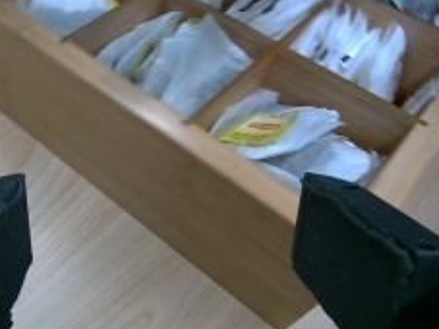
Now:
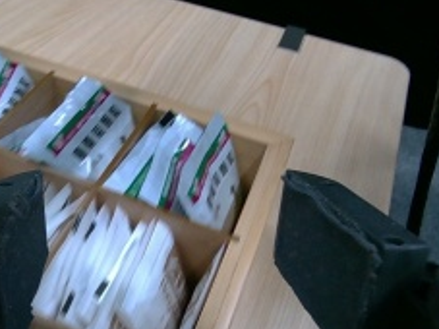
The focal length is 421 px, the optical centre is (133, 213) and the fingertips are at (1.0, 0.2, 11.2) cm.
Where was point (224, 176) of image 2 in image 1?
out of view
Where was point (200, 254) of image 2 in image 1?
[426, 64]
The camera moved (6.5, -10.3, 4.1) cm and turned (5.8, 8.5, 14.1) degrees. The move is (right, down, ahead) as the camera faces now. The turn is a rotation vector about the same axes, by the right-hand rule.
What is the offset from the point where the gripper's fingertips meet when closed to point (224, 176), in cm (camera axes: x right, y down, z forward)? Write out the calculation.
Match in image 1: out of view, so can't triangulate
Depth by eye ~ 22.5 cm
Right of the camera = (x - centre x) * depth / focal length = (224 - 133) * 22.5 / 421 = 4.9 cm
Down from the camera = (y - centre y) * depth / focal length = (176 - 213) * 22.5 / 421 = -2.0 cm
Offset = (right, down, depth) - fingertips = (4.9, -2.0, 22.5) - (1.0, 0.2, 11.2) = (3.9, -2.2, 11.3) cm
Between the fingers? no
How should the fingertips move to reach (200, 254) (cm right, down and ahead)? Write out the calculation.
Match in image 1: (426, 64)
Lens distortion: small
Corrected for the turn = (426, 64) rotated by (-5.8, -8.5, -14.1) degrees = (300, 68)
Disparity in y = 68 - 254 = -186 px
Pixels from centre = 68 - 213 = -145 px
Depth = (focal length * move down - pixels from centre * move ahead) / disparity = (421 * (-10.3) - (-145) * 4.1) / (-186) = (-4336.3 - (-594.5)) / (-186) = -3741.8 / (-186) = 20.1 cm
Right of the camera = (x - centre x) * depth / focal length = (200 - 133) * 20.1 / 421 = 3.2 cm
Down from the camera = (y - centre y) * depth / focal length = (254 - 213) * 20.1 / 421 = 2.0 cm
Offset = (right, down, depth) - fingertips = (3.2, 2.0, 20.1) - (1.0, 0.2, 11.2) = (2.2, 1.8, 8.9) cm
Between the fingers? no
